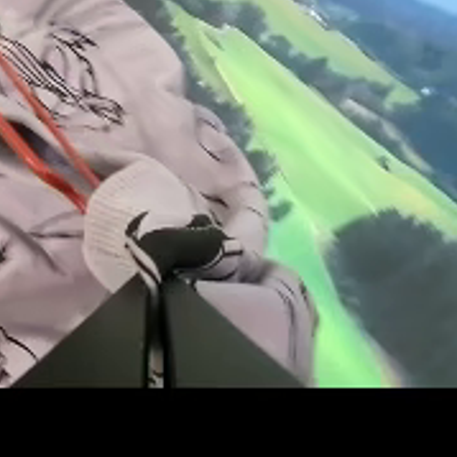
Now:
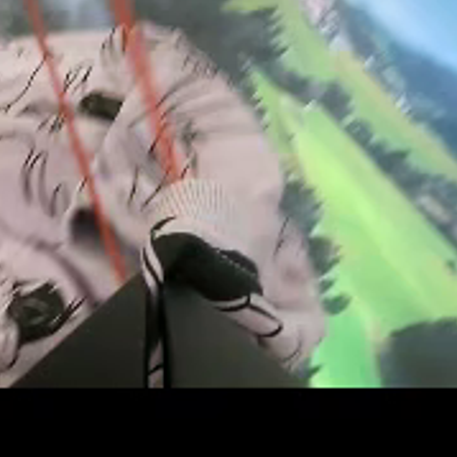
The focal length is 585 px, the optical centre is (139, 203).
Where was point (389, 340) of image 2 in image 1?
[334, 239]
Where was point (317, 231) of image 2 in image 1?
[252, 145]
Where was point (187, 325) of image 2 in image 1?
on the gripper
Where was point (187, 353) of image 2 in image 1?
on the gripper
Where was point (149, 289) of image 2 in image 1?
on the gripper
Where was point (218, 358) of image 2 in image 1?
on the gripper
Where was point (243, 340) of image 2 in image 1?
on the gripper
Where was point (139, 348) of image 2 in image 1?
on the gripper
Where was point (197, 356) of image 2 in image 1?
on the gripper
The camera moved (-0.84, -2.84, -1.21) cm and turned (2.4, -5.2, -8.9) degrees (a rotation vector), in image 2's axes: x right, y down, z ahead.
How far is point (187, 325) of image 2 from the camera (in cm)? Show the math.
In image 1: it moves with the camera, so can't triangulate
Estimated depth ≈ 12.5 cm
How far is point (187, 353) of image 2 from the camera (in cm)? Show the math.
In image 1: it moves with the camera, so can't triangulate
Estimated depth ≈ 11.2 cm
